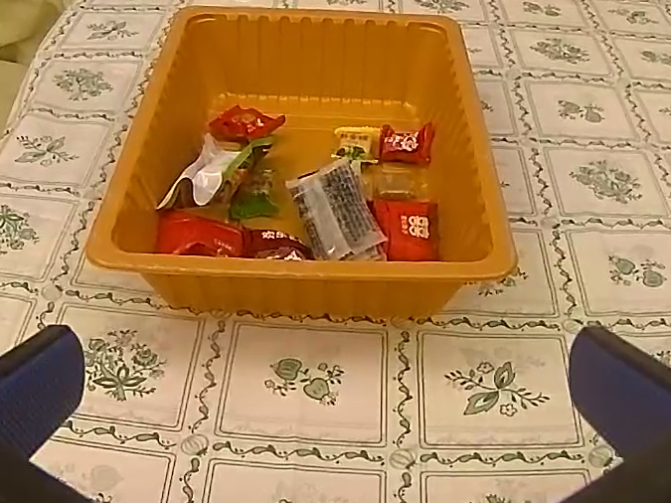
Planning a pinch grasp on the orange plastic tray: how wide is it? Give it in centimetres.

21.4 cm

What distance separates the small dark red candy @ (405,221) from the camera? Give it in centimetres.

44.0 cm

